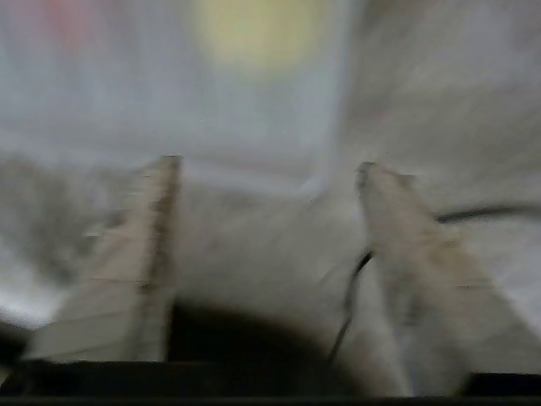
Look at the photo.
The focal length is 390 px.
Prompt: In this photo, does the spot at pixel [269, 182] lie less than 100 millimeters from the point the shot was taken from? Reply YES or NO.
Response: NO

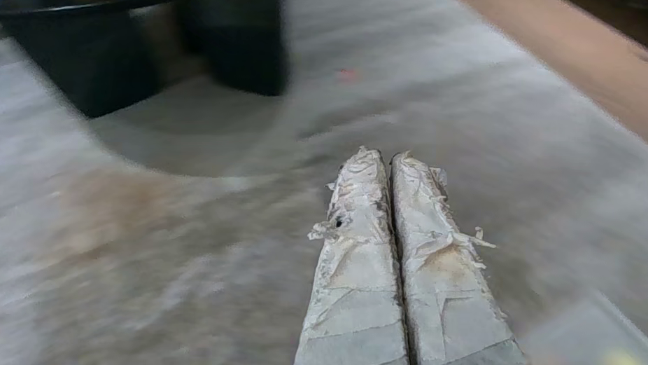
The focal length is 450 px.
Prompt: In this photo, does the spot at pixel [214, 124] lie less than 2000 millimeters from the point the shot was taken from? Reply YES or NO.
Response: YES

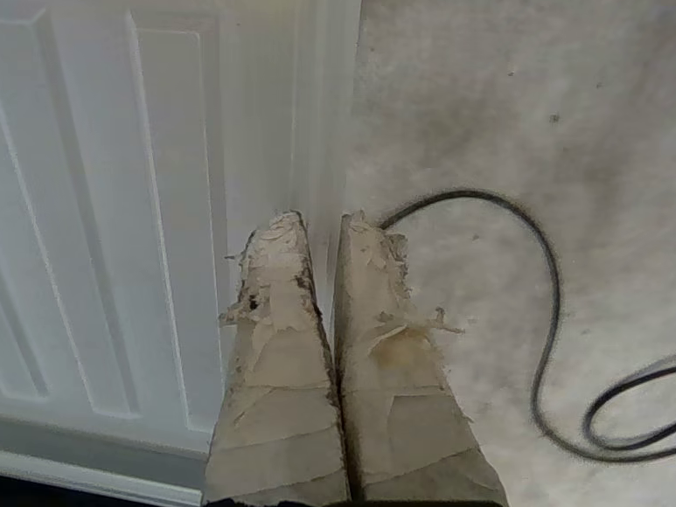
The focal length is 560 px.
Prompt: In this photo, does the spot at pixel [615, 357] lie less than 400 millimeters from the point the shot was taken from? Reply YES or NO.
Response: NO

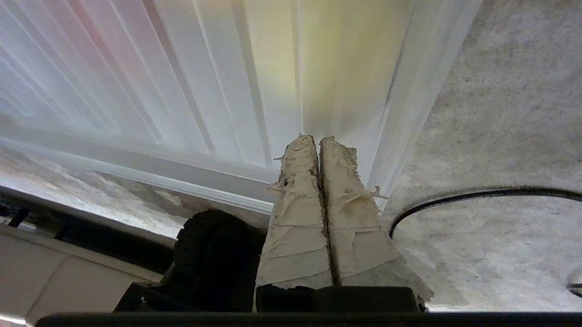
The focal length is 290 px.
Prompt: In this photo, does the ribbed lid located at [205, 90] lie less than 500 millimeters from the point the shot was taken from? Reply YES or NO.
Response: YES

